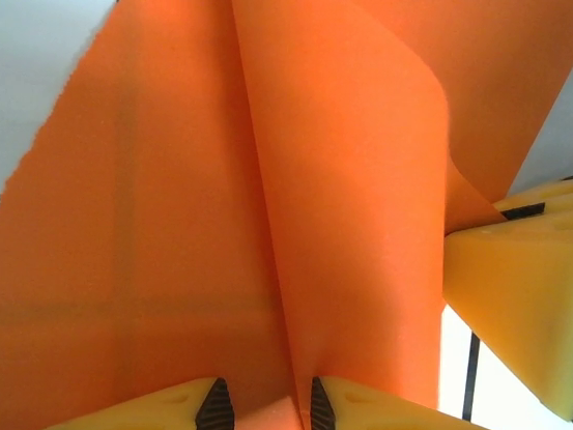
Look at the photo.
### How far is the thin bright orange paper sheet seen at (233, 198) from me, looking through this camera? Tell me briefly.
8.7 cm from the camera.

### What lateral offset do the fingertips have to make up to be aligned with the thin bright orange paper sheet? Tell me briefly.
From here, 0.7 cm left.

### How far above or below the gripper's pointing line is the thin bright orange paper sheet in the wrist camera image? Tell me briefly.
Roughly 4.3 cm up.

